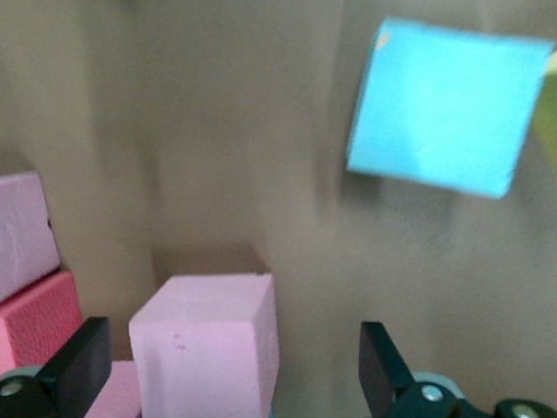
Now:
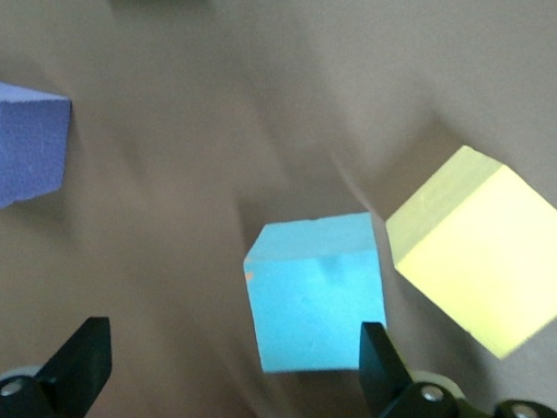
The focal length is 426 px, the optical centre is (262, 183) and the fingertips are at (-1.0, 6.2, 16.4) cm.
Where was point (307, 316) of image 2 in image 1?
[429, 114]
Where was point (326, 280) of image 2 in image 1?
[471, 76]
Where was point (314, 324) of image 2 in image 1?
[434, 125]
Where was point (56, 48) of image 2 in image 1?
out of view
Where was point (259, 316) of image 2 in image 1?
[373, 96]
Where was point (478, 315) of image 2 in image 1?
out of view
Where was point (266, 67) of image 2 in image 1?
out of view
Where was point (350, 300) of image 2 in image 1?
[491, 106]
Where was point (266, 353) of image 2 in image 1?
[360, 144]
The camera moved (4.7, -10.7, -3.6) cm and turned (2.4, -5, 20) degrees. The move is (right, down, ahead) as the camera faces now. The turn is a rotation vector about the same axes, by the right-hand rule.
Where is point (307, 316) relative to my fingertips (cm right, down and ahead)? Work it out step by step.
Same point in image 1: (429, 114)
Lens distortion: small
Corrected for the turn = (429, 114) rotated by (-2.4, 5, -20) degrees = (439, 69)
Disparity in y = 69 - 316 = -247 px
Pixels from centre = 69 - 183 = -114 px
Depth = (focal length × move down - pixels from centre × move ahead) / disparity = (426 × (-10.7) - (-114) × (-3.6)) / (-247) = (-4558.2 - 410.4) / (-247) = -4968.6 / (-247) = 20.1 cm
Right of the camera = (x - centre x) × depth / focal length = (307 - 262) × 20.1 / 426 = 2.1 cm
Down from the camera = (y - centre y) × depth / focal length = (316 - 183) × 20.1 / 426 = 6.3 cm
From the fingertips = (right, down, depth) - fingertips = (2.1, 6.3, 20.1) - (-1.0, 6.2, 16.4) = (3.1, 0.1, 3.7) cm
Would closing now pinch that exact spot? no
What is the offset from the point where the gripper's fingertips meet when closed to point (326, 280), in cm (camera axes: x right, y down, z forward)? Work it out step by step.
Same point in image 1: (471, 76)
Lens distortion: small
Corrected for the turn = (471, 76) rotated by (-2.4, 5, -20) degrees = (467, 17)
Disparity in y = 17 - 280 = -263 px
Pixels from centre = 17 - 183 = -166 px
Depth = (focal length × move down - pixels from centre × move ahead) / disparity = (426 × (-10.7) - (-166) × (-3.6)) / (-263) = (-4558.2 - 597.6) / (-263) = -5155.8 / (-263) = 19.6 cm
Right of the camera = (x - centre x) × depth / focal length = (326 - 262) × 19.6 / 426 = 2.9 cm
Down from the camera = (y - centre y) × depth / focal length = (280 - 183) × 19.6 / 426 = 4.5 cm
From the fingertips = (right, down, depth) - fingertips = (2.9, 4.5, 19.6) - (-1.0, 6.2, 16.4) = (3.9, -1.7, 3.2) cm
Would closing now pinch that exact spot? no
